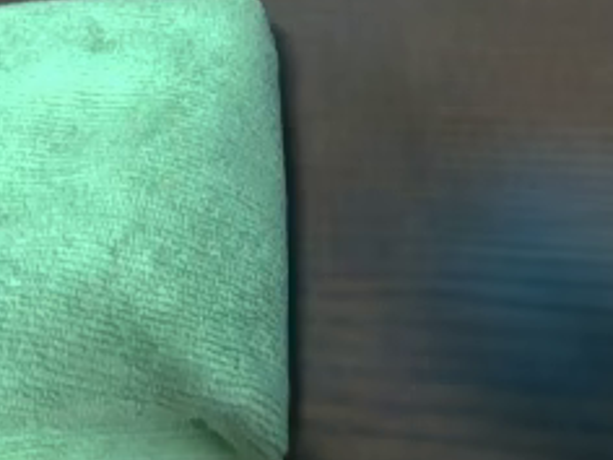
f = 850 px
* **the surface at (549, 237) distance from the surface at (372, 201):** 4.8 cm
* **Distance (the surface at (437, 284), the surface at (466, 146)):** 4.5 cm
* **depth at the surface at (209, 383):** 18.2 cm
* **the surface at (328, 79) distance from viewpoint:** 25.8 cm
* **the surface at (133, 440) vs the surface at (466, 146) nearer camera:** The surface at (133, 440)
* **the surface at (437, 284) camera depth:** 22.0 cm
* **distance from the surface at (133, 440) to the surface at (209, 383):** 2.5 cm
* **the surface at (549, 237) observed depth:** 22.5 cm
